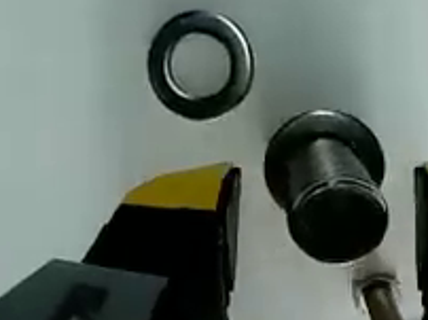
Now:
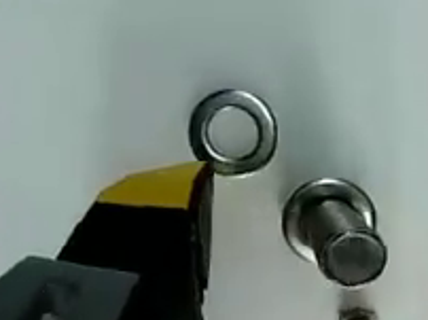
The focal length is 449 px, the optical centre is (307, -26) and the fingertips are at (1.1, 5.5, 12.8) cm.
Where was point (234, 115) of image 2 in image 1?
[201, 42]
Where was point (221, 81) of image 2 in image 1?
[186, 3]
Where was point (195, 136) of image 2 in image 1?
[156, 69]
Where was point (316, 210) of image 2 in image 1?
[306, 153]
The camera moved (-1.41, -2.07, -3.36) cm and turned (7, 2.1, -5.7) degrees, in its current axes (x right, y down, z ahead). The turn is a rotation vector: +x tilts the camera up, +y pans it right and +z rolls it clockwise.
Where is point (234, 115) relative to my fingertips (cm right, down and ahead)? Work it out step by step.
In image 1: (201, 42)
Lens distortion: small
Corrected for the turn = (201, 42) rotated by (-7, -2.1, 5.7) degrees = (171, 88)
Parallax in x = 171 - 234 = -63 px
Pixels from centre = 171 - 307 = -136 px
Depth = (focal length × move right - pixels from centre × move ahead) / parallax = (449 × (-1.41) - (-136) × (-3.36)) / (-63) = (-633.09 - 456.96) / (-63) = -1090.05 / (-63) = 17.3 cm
Right of the camera ≈ -3.0 cm
Down from the camera ≈ 5.7 cm
From the fingertips = (right, down, depth) - fingertips = (-3.0, 5.7, 17.3) - (1.1, 5.5, 12.8) = (-4.1, 0.2, 4.5) cm
Is that point where the fingertips would close? no
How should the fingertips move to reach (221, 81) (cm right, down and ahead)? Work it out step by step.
In image 1: (186, 3)
Lens distortion: small
Corrected for the turn = (186, 3) rotated by (-7, -2.1, 5.7) degrees = (161, 46)
Parallax in x = 161 - 221 = -60 px
Pixels from centre = 161 - 307 = -146 px
Depth = (focal length × move right - pixels from centre × move ahead) / parallax = (449 × (-1.41) - (-146) × (-3.36)) / (-60) = (-633.09 - 490.56) / (-60) = -1123.65 / (-60) = 18.7 cm
Right of the camera ≈ -3.7 cm
Down from the camera ≈ 4.6 cm
From the fingertips = (right, down, depth) - fingertips = (-3.7, 4.6, 18.7) - (1.1, 5.5, 12.8) = (-4.8, -0.9, 5.9) cm
Is that point where the fingertips would close? no
